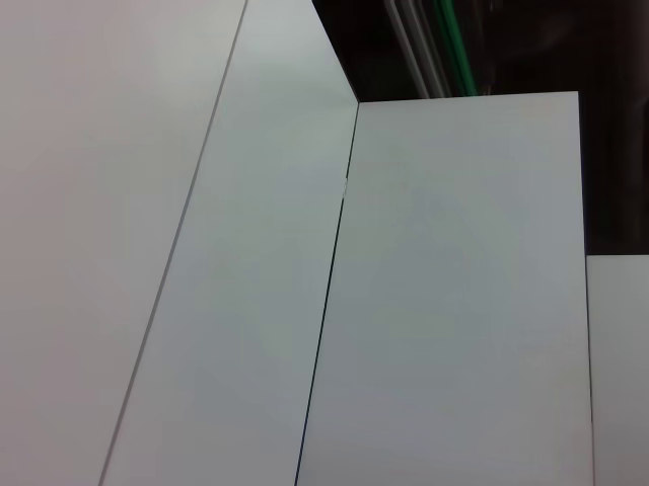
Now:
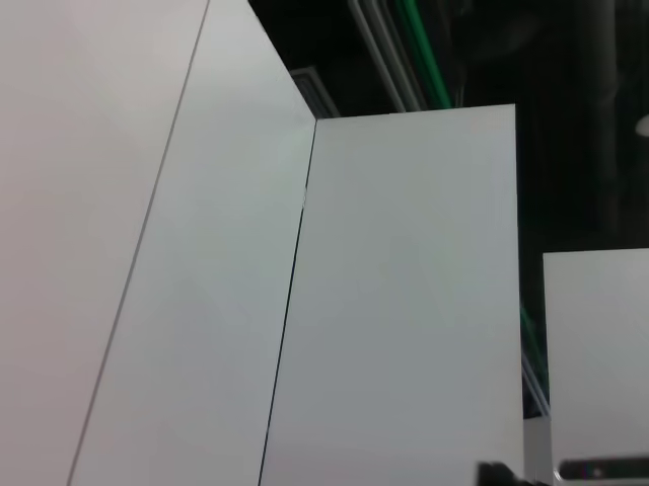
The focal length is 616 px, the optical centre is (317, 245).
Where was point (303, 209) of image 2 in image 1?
[344, 198]
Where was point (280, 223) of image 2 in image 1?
[321, 209]
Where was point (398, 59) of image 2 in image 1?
[428, 53]
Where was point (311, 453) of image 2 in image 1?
[352, 461]
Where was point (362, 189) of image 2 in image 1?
[408, 177]
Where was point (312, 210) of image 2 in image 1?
[354, 197]
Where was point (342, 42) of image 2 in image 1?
[370, 34]
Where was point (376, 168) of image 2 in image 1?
[424, 155]
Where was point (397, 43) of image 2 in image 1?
[427, 36]
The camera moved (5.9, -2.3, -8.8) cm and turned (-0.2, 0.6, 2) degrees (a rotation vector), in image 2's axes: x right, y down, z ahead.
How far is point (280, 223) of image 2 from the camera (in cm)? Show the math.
In image 1: (321, 209)
Lens distortion: small
With the camera's turn undone = (321, 209) rotated by (0.2, -0.6, -2) degrees = (313, 207)
Parallax in x = 313 - 280 = 33 px
Pixels from centre = 313 - 317 = -4 px
Depth = (focal length * move right - pixels from centre * move ahead) / parallax = (616 * 5.9 - (-4) * (-8.8)) / 33 = (3634.4 - 35.2) / 33 = 3599.2 / 33 = 109.1 cm
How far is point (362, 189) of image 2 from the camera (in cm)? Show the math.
In image 1: (408, 177)
Lens distortion: small
With the camera's turn undone = (408, 177) rotated by (0.2, -0.6, -2) degrees = (399, 172)
Parallax in x = 399 - 362 = 37 px
Pixels from centre = 399 - 317 = 82 px
Depth = (focal length * move right - pixels from centre * move ahead) / parallax = (616 * 5.9 - 82 * (-8.8)) / 37 = (3634.4 - (-721.6)) / 37 = 4356 / 37 = 117.7 cm
